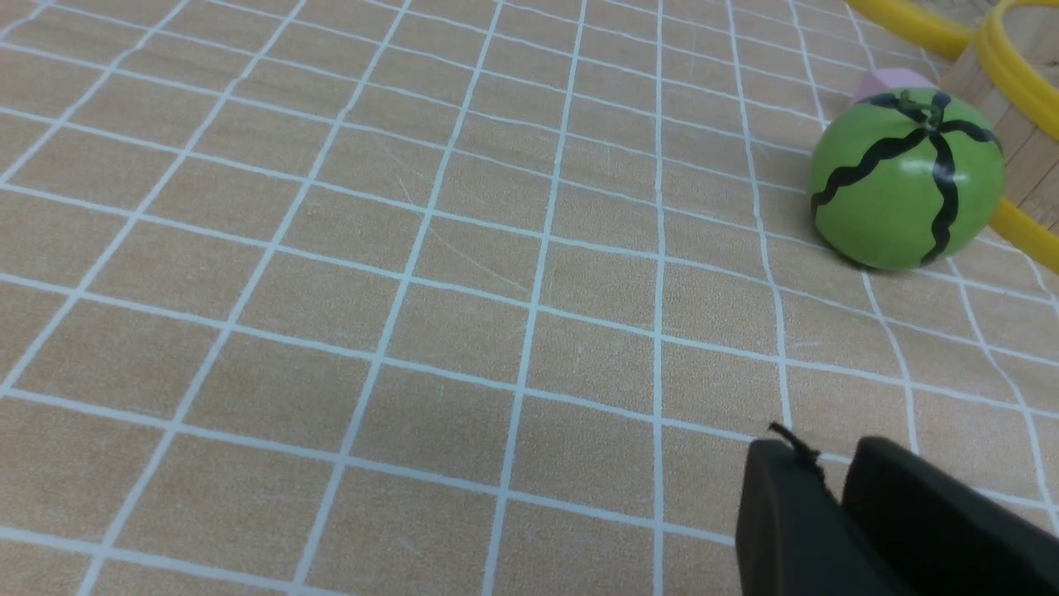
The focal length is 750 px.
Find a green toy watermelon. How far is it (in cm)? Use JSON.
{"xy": [906, 185], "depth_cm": 29.0}
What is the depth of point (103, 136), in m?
0.283
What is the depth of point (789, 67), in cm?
46.4
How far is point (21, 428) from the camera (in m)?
0.200
